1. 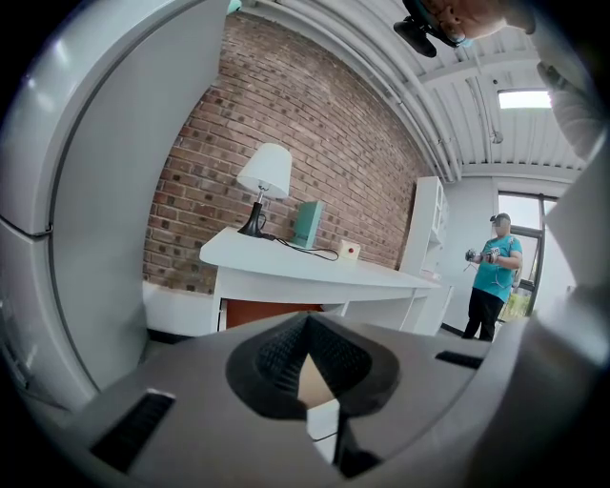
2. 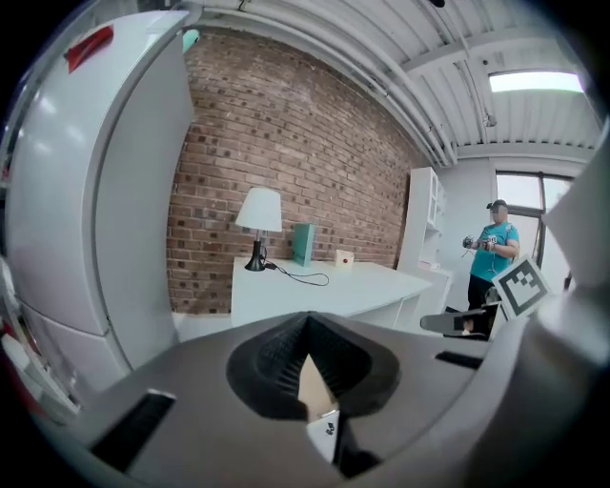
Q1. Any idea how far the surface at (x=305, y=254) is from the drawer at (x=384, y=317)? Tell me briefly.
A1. Just about 60.9 cm.

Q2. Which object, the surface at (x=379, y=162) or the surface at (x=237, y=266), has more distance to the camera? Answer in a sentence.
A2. The surface at (x=379, y=162) is the more distant one.

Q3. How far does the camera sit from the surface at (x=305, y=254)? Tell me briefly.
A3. 75.6 cm, roughly.

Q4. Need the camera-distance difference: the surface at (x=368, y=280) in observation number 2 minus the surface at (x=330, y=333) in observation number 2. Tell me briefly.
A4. 62.0 cm more distance.

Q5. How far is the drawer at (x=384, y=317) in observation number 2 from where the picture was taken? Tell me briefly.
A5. 74.0 cm.

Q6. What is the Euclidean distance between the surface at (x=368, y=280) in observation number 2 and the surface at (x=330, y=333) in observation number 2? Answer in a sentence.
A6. My estimate is 70.5 cm.

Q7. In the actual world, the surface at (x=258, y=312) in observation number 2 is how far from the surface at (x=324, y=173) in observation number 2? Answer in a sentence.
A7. That's roughly 88.6 cm.

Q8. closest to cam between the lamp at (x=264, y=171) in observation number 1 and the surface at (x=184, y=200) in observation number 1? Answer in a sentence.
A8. The lamp at (x=264, y=171) in observation number 1 sits closer.

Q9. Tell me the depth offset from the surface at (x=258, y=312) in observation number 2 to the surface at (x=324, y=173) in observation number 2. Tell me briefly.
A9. Roughly 57.3 cm farther from the camera.

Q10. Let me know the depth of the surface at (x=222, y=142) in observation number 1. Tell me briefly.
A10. Approximately 53.0 cm.

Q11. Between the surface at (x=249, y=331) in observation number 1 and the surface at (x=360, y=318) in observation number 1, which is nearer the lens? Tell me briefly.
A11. The surface at (x=249, y=331) in observation number 1.

